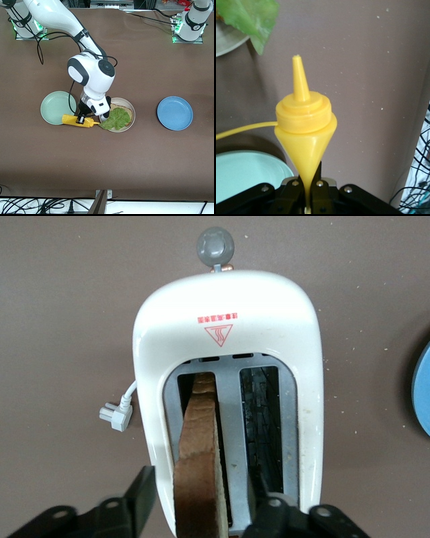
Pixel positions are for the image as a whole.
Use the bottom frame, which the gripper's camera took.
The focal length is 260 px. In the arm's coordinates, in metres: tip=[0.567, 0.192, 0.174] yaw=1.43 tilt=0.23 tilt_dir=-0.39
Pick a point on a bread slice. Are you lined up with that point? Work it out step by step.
Bread slice: at (199, 451)
Spot straight below the gripper: (216, 385)
Error right in the image: about 0.003 m
Error up in the image: about 0.035 m, ignoring height (the point only appears below the landing spot because of the viewpoint)
Image right, in the arm's axes = (cos(yaw), sin(yaw)) = (cos(1.43), sin(1.43)) = (0.140, 0.990)
Image up, in the arm's axes = (-sin(yaw), cos(yaw)) = (-0.990, 0.140)
Move = error right * image right + error up * image up = 0.003 * (0.140, 0.990) + 0.035 * (-0.990, 0.140) = (-0.034, 0.008) m
Goal = tip + move = (0.567, 0.192) + (-0.034, 0.008) = (0.533, 0.200) m
Length of the move = sqrt((-0.034)^2 + 0.008^2) = 0.035 m
Lined up (within 0.02 m)? 0.035 >= 0.02, so no
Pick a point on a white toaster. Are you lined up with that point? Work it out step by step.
White toaster: at (225, 336)
Spot straight below the gripper: (216, 385)
Error right in the image: about 0.016 m
Error up in the image: about 0.085 m
Image right, in the arm's axes = (cos(yaw), sin(yaw)) = (cos(1.43), sin(1.43)) = (0.140, 0.990)
Image up, in the arm's axes = (-sin(yaw), cos(yaw)) = (-0.990, 0.140)
Move = error right * image right + error up * image up = 0.016 * (0.140, 0.990) + 0.085 * (-0.990, 0.140) = (-0.082, 0.028) m
Goal = tip + move = (0.567, 0.192) + (-0.082, 0.028) = (0.485, 0.220) m
Length of the move = sqrt((-0.082)^2 + 0.028^2) = 0.087 m
Lined up (within 0.02 m)? 0.087 >= 0.02, so no
